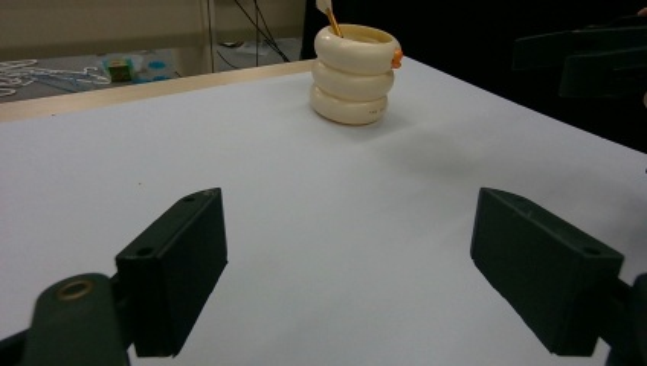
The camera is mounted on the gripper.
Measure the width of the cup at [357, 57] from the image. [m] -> I'd say 0.099 m.
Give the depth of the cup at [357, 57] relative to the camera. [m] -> The depth is 0.359 m.
